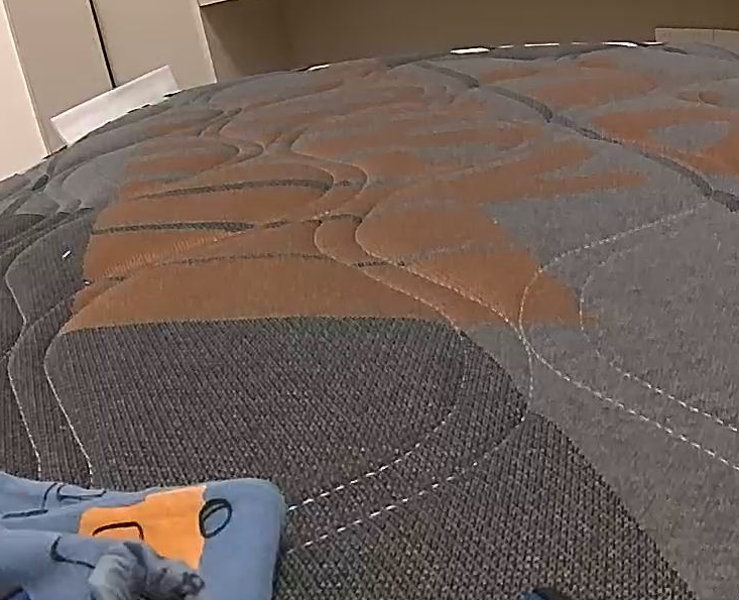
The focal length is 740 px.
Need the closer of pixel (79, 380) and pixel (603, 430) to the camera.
pixel (603, 430)
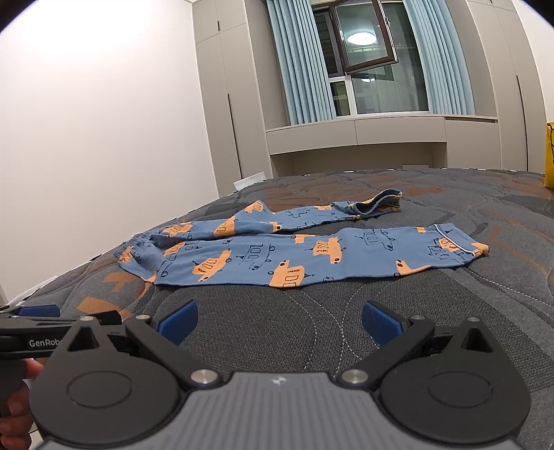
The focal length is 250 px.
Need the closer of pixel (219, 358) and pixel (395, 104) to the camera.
pixel (219, 358)
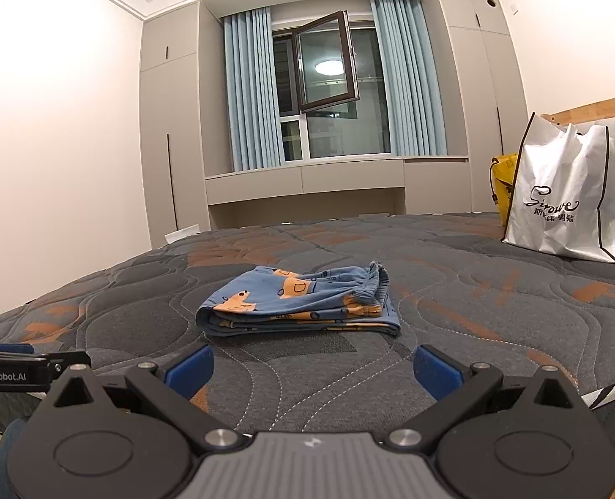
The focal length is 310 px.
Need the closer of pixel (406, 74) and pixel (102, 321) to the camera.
pixel (102, 321)
